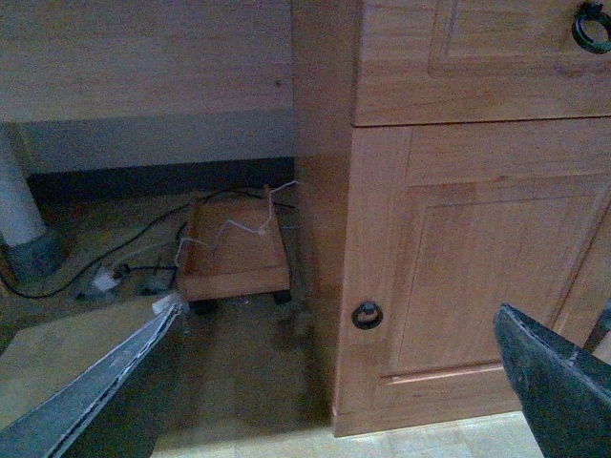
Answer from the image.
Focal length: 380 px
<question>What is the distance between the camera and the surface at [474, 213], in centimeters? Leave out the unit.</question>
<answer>43.4</answer>
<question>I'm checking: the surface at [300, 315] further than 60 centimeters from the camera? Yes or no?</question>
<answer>Yes</answer>
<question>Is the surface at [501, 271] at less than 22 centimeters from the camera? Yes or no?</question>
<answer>No</answer>
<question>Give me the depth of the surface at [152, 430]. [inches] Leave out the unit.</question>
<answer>3.3</answer>
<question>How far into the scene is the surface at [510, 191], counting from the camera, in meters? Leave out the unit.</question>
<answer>0.425</answer>
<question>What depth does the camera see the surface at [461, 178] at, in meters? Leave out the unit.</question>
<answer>0.406</answer>
